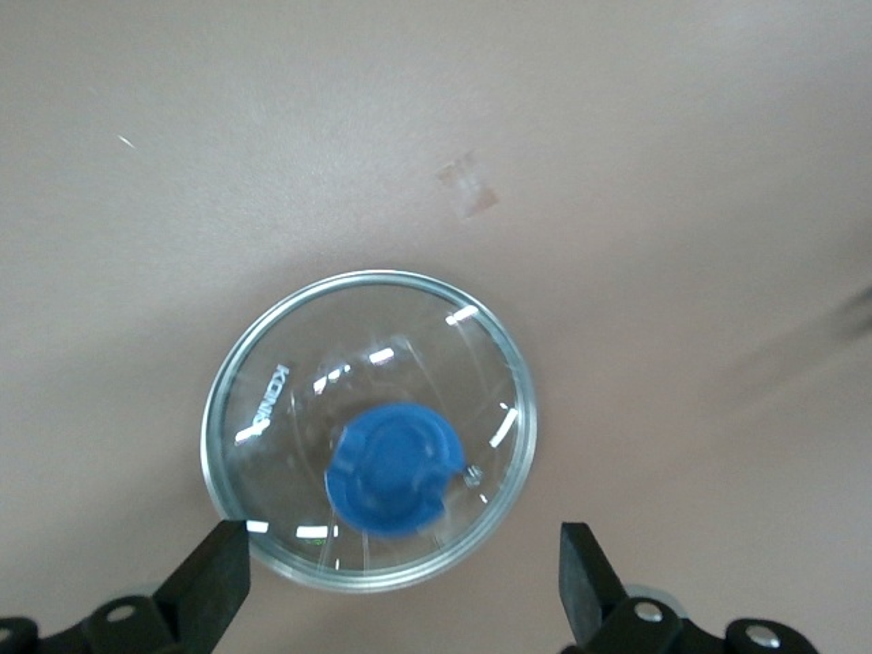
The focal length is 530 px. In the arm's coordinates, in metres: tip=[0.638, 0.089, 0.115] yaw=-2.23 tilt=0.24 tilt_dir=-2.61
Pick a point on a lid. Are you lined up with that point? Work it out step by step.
Lid: at (371, 416)
Going straight down, the gripper lands at: (381, 447)
Offset right in the image ≈ -0.004 m
Offset up in the image ≈ 0.015 m
Image right, in the arm's axes = (cos(yaw), sin(yaw)) = (cos(-2.23), sin(-2.23)) = (-0.612, -0.790)
Image up, in the arm's axes = (-sin(yaw), cos(yaw)) = (0.790, -0.612)
Move = offset right × image right + offset up × image up = -0.004 × (-0.612, -0.790) + 0.015 × (0.790, -0.612) = (0.014, -0.006) m
Goal = tip + move = (0.638, 0.089) + (0.014, -0.006) = (0.652, 0.083) m
Length of the move = √(0.014² + (-0.006)²) = 0.015 m
Lined up (within 0.02 m)? 0.015 < 0.02, so yes
